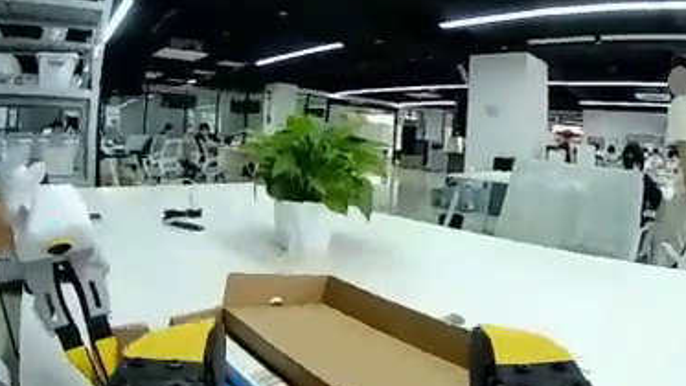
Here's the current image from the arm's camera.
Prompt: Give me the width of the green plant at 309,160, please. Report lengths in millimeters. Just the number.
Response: 186

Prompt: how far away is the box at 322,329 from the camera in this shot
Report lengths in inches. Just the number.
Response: 15.1

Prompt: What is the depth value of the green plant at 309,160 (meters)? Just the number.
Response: 0.877

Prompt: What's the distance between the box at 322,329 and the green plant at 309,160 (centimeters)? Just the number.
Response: 52.4

